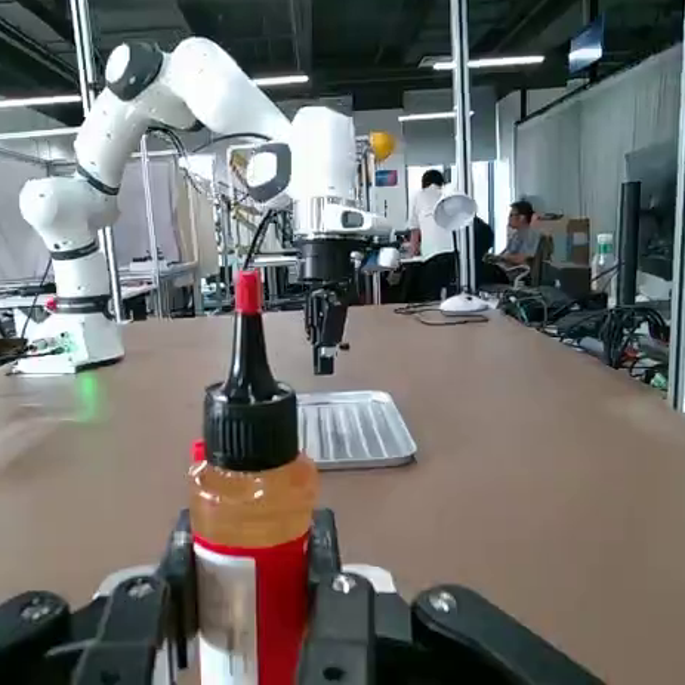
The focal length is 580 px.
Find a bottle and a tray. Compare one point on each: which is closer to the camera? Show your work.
Bottle: at (252, 486), depth ≈ 12.2 cm
Tray: at (351, 429), depth ≈ 72.4 cm
Depths: 12.2 < 72.4
Answer: bottle
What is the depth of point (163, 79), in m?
1.001
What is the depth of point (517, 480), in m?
0.570
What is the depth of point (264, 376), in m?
0.127
